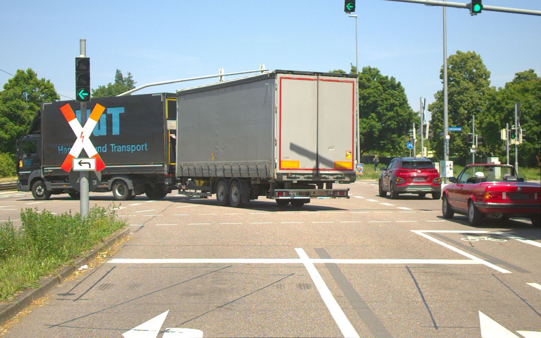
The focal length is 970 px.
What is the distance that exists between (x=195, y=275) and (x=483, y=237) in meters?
7.62

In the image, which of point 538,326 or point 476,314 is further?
point 476,314

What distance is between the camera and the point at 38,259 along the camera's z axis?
39.3ft

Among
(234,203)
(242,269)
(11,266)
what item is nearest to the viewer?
(11,266)

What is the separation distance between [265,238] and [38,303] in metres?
8.01

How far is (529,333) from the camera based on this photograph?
8403mm

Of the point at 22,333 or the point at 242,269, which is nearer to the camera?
the point at 22,333

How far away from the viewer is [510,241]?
678 inches

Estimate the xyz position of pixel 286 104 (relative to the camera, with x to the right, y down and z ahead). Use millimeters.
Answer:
(479, -1606, 25514)

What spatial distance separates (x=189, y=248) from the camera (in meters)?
15.4

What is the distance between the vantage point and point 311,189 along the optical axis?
26099 millimetres

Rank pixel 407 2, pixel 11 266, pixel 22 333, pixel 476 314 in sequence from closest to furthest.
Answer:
pixel 22 333 < pixel 476 314 < pixel 11 266 < pixel 407 2

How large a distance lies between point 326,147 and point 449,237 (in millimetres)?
8457

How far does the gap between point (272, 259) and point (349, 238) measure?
148 inches

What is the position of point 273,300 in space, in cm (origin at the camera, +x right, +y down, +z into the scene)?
(5, 141, 1016)

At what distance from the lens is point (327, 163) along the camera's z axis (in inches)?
1020

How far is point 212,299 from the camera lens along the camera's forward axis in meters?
10.2

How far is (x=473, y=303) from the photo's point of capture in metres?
10.0

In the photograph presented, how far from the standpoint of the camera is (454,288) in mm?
11151

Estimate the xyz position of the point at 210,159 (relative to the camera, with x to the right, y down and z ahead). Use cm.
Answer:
(-182, -21, 3035)

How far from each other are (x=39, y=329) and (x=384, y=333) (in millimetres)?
3001

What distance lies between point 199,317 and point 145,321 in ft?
1.77

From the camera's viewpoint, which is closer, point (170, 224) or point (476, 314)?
point (476, 314)
